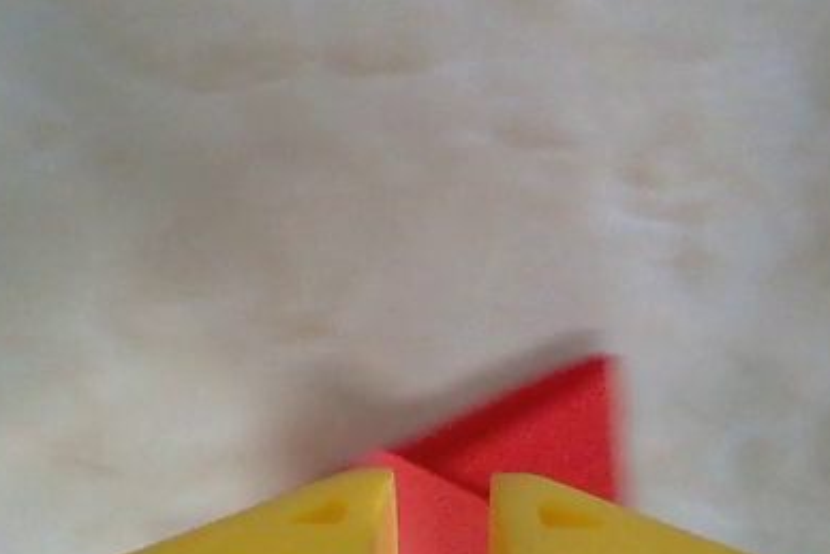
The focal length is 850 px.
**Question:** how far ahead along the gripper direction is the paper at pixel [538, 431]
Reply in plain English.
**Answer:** The forward distance from the fingertips along the approach axis to the paper at pixel [538, 431] is 6.1 cm.

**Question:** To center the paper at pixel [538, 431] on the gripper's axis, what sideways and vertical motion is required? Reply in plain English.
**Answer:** The sideways and vertical offset from the gripper's axis to the paper at pixel [538, 431] is 1.9 cm right and 4.1 cm down.

